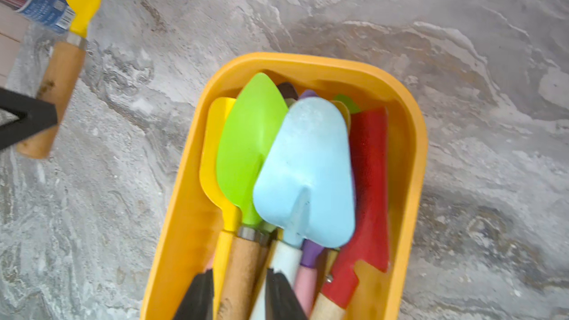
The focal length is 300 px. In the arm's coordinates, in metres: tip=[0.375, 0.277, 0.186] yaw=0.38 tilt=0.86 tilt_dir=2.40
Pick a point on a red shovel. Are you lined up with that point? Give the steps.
Red shovel: pixel (365, 248)
Where the gripper would land if it went straight down: (326, 250)
Offset right in the image ≈ 0.024 m
Offset up in the image ≈ 0.003 m
Image right, in the arm's axes = (cos(yaw), sin(yaw)) = (cos(0.38), sin(0.38)) = (0.929, 0.371)
Image up, in the arm's axes = (-sin(yaw), cos(yaw)) = (-0.371, 0.929)
Move = offset right × image right + offset up × image up = 0.024 × (0.929, 0.371) + 0.003 × (-0.371, 0.929) = (0.021, 0.012) m
Target = tip + move = (0.375, 0.277) + (0.021, 0.012) = (0.396, 0.289) m
Length of the move = √(0.021² + 0.012²) = 0.024 m
Lined up (within 0.02 m)? 0.024 ≥ 0.02, so no
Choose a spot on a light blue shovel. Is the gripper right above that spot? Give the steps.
Light blue shovel: pixel (302, 190)
Where the gripper would land if it went straight down: (326, 250)
Offset right in the image ≈ -0.015 m
Offset up in the image ≈ 0.037 m
Image right, in the arm's axes = (cos(yaw), sin(yaw)) = (cos(0.38), sin(0.38)) = (0.929, 0.371)
Image up, in the arm's axes = (-sin(yaw), cos(yaw)) = (-0.371, 0.929)
Move = offset right × image right + offset up × image up = -0.015 × (0.929, 0.371) + 0.037 × (-0.371, 0.929) = (-0.028, 0.029) m
Target = tip + move = (0.375, 0.277) + (-0.028, 0.029) = (0.347, 0.306) m
Length of the move = √((-0.028)² + 0.029²) = 0.040 m
Lined up (within 0.02 m)? 0.040 ≥ 0.02, so no
